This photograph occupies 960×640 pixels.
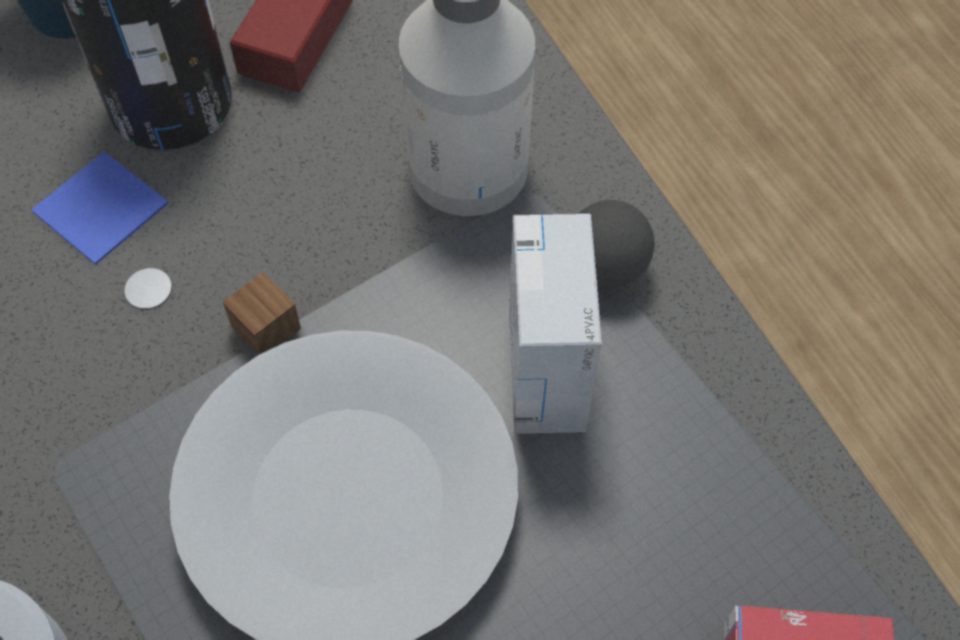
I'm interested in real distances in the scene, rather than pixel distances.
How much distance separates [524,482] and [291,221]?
184 millimetres

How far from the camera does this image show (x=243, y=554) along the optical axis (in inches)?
21.44

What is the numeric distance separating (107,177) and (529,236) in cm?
24.9

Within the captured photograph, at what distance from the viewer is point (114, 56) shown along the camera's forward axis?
1.952 ft

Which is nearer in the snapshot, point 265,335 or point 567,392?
point 567,392

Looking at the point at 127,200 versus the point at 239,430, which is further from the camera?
the point at 127,200

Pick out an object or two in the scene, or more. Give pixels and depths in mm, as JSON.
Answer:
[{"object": "plate", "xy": [344, 490], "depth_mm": 564}, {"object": "coin", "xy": [148, 289], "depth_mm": 619}]

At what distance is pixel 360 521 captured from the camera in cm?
55.7

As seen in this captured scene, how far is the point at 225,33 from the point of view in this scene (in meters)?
0.70

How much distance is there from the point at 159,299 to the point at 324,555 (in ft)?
0.52

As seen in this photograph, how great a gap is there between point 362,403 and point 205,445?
0.07 meters

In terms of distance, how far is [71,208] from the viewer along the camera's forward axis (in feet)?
2.11

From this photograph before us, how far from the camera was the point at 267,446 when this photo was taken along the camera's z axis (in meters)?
0.57

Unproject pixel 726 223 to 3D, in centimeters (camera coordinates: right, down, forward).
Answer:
(32.3, -12.6, 164.5)

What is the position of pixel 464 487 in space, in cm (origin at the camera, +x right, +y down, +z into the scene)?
(-0.7, 7.5, 56.0)

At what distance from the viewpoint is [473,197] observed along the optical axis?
62.7 cm

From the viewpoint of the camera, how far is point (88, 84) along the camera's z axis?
68.5 cm

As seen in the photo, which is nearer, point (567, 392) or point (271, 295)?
point (567, 392)
